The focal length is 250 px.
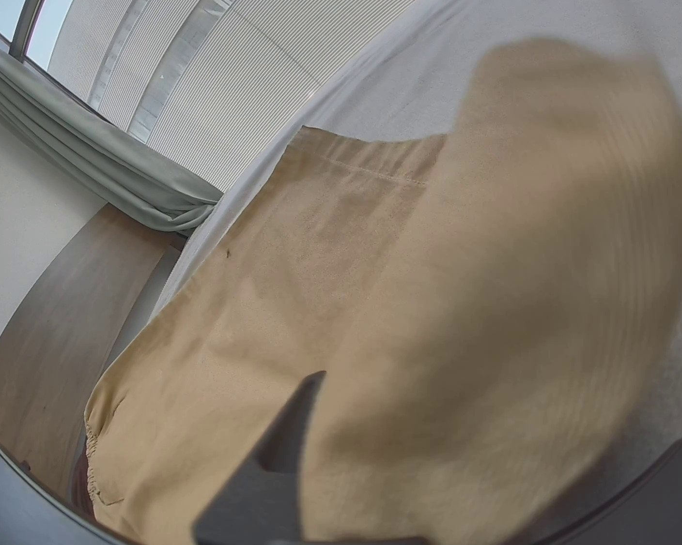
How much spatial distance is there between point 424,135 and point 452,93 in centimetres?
3.2

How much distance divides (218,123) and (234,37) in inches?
14.65

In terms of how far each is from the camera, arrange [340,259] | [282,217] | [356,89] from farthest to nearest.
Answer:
[356,89] → [282,217] → [340,259]

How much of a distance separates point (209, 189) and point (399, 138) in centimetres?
120.1

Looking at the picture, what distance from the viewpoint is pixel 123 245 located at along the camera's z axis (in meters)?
0.899

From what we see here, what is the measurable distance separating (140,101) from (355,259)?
4.417 feet

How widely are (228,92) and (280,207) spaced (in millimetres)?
1049

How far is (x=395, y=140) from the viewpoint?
124 millimetres

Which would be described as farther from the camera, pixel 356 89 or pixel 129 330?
pixel 129 330

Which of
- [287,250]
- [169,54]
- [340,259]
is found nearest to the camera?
[340,259]

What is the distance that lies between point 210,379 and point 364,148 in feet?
0.536

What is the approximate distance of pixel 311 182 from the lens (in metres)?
0.162

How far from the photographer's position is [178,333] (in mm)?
192

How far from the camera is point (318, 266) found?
0.118 metres

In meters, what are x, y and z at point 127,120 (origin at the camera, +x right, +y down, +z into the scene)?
(-1.001, -0.681, 0.810)

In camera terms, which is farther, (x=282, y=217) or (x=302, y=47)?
(x=302, y=47)

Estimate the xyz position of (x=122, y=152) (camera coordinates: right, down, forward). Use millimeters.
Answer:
(-958, -500, 793)

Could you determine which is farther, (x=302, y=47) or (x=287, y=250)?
(x=302, y=47)

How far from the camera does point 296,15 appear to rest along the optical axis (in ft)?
2.144

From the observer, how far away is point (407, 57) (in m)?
0.198

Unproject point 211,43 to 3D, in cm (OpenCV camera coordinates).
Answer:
(-51.4, -89.2, 67.7)

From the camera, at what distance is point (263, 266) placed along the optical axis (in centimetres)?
15.2

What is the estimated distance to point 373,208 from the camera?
111 millimetres
